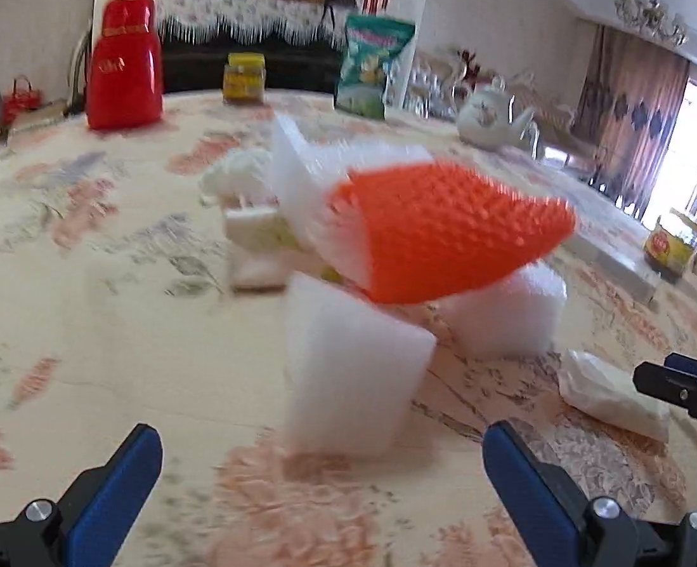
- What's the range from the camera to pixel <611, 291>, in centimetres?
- 36.8 centimetres
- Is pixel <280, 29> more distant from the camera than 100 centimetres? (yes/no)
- yes
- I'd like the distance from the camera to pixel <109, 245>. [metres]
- 0.259 metres
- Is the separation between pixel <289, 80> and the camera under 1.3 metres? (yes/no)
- no
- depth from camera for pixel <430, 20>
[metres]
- 3.037 metres
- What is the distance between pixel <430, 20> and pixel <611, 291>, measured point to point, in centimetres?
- 368.8 centimetres
